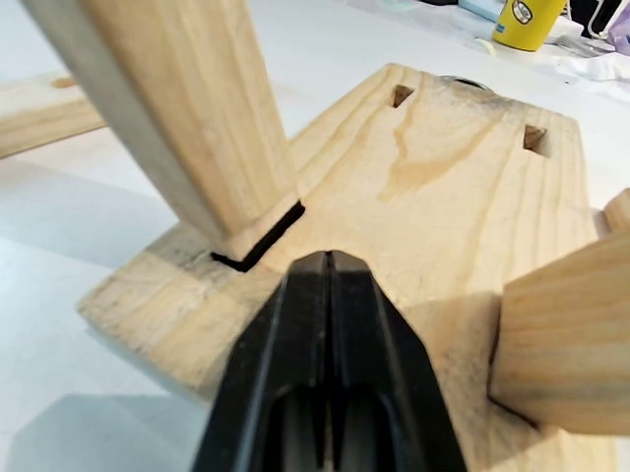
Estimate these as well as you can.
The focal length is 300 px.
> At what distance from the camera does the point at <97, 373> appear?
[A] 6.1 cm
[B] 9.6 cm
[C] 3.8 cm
[B] 9.6 cm
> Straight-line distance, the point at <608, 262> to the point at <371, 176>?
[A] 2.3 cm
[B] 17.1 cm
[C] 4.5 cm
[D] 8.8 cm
[D] 8.8 cm
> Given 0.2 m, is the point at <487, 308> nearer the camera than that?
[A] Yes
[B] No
[A] Yes
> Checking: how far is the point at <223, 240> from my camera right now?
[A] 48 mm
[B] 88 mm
[B] 88 mm
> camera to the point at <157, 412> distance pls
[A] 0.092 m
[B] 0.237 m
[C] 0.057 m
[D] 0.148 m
[A] 0.092 m
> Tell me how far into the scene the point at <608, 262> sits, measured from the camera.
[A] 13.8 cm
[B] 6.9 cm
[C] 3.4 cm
[B] 6.9 cm
